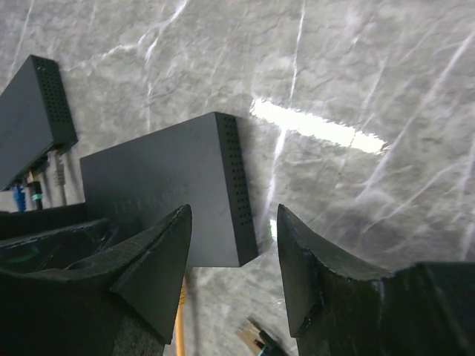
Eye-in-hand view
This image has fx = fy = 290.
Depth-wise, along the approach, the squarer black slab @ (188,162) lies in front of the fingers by 5.3 centimetres.
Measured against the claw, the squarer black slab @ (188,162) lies left.
